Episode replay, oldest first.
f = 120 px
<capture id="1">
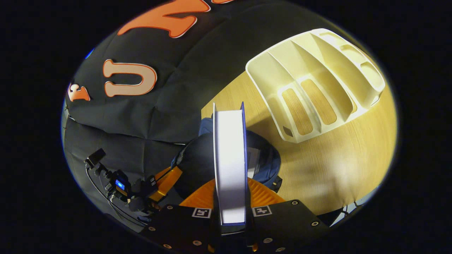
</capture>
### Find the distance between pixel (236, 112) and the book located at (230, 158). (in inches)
2.4

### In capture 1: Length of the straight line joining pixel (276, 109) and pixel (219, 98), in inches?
17.2

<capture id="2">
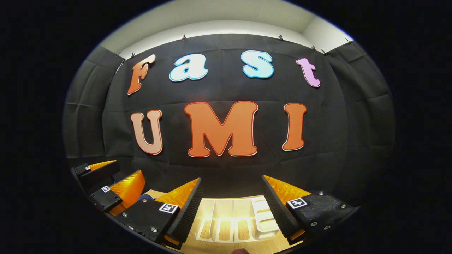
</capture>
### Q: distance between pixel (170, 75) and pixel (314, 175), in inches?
47.0

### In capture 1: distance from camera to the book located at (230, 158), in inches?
4.9

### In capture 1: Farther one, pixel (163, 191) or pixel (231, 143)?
pixel (163, 191)

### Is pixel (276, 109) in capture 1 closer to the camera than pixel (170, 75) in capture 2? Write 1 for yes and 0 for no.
1

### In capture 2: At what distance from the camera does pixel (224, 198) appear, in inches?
24.1

